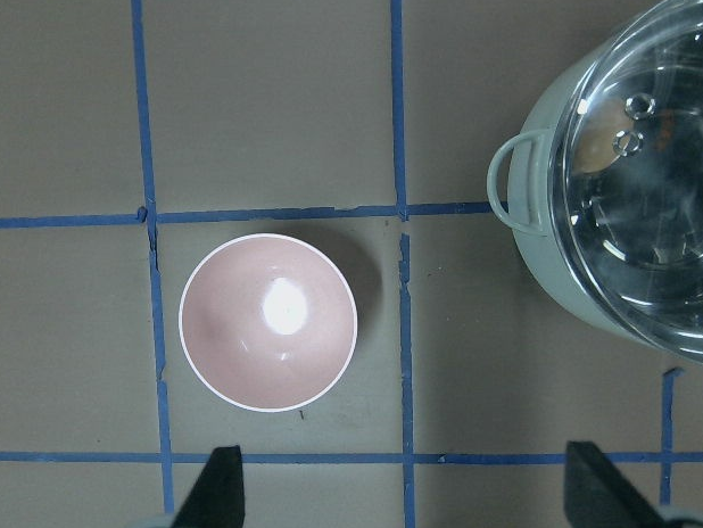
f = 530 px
**Question:** Tell me the distance from the camera to pixel (686,176).
**Answer:** That's 42.9 centimetres.

**Question:** Say the depth of pixel (104,168).
**Answer:** Depth: 50.9 centimetres.

**Question:** Please report the distance between the lens and pixel (647,168).
**Answer:** Depth: 43.0 centimetres.

**Question:** Say the depth of pixel (579,425).
**Answer:** That's 49.0 centimetres.

**Question:** Camera-to-pixel (109,386) range?
**Answer:** 52.8 centimetres, roughly.

**Question:** distance camera pixel (269,117)
**Answer:** 49.2 centimetres from the camera.

